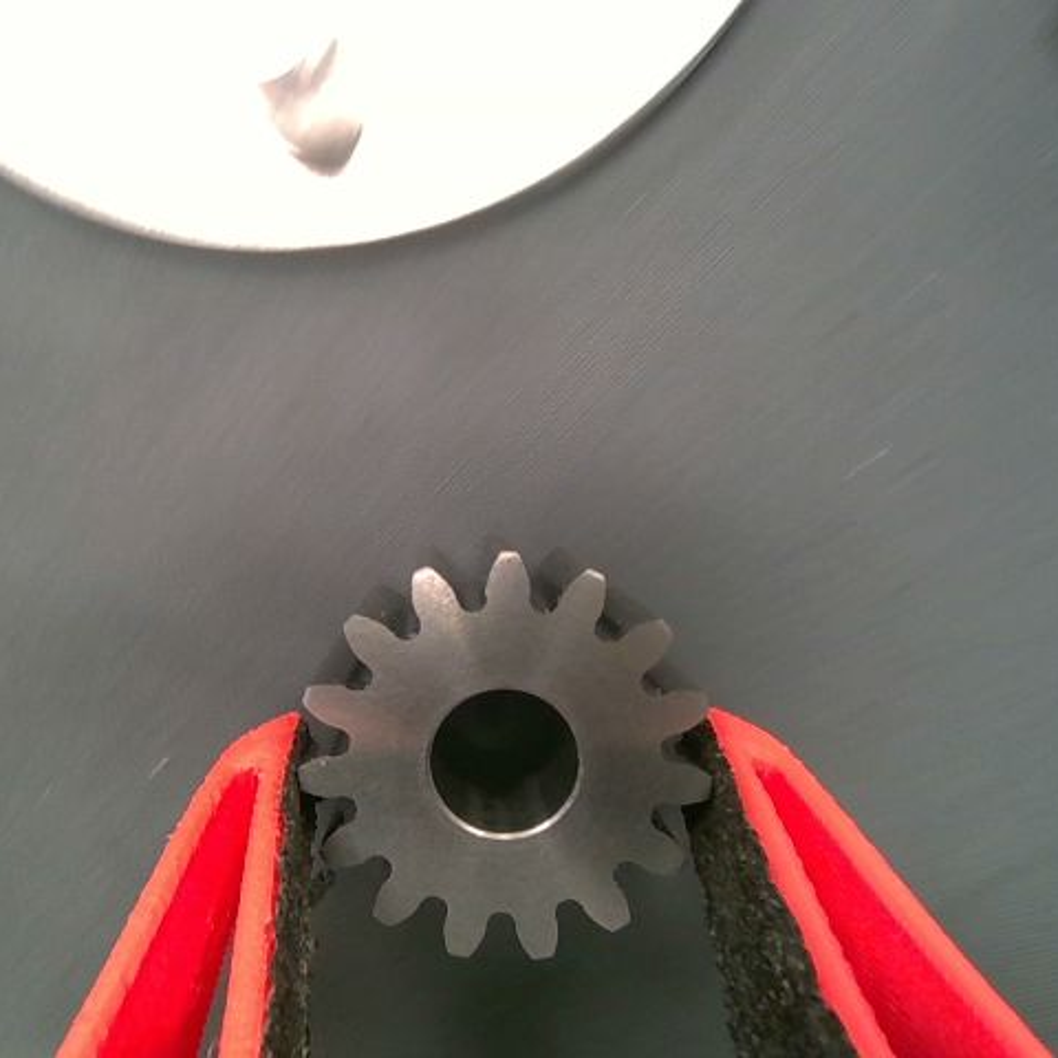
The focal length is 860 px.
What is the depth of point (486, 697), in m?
0.10
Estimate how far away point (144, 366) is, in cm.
11.7
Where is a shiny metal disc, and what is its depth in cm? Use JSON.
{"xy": [243, 122], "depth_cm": 11.2}
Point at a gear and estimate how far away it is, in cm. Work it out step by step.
Location: (508, 770)
Edges: (500, 910), (511, 551)
Size in pixels = √((511 − 500)² + (910 − 551)²) = 359 px
True size ≈ 3.6 cm
Distance = focal length × true size / size in pixels = 860 × 3.6 / 359 = 8.6 cm
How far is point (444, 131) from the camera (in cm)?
11.1
